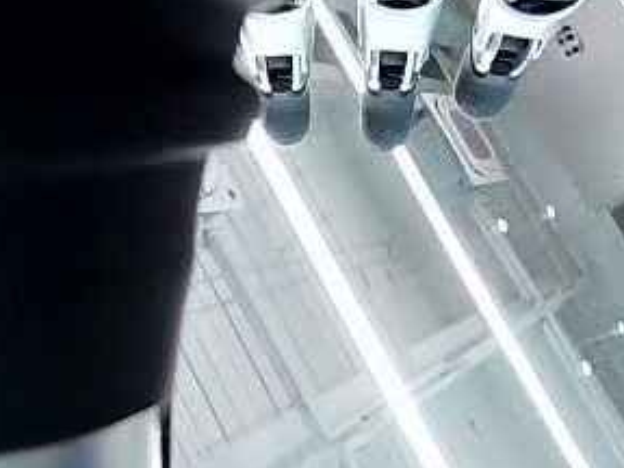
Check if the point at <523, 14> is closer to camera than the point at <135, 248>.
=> No.
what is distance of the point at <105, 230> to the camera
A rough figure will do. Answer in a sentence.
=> The camera depth at the point at <105, 230> is 6 centimeters.
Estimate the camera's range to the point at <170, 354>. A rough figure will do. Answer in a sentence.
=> Looking through the camera, the point at <170, 354> is about 7 centimeters away.
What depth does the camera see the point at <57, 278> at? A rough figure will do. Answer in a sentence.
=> The point at <57, 278> sits 6 centimeters from the camera.
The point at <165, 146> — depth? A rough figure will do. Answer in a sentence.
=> The point at <165, 146> is at a depth of 6 centimeters.
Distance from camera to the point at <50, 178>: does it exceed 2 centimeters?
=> Yes.
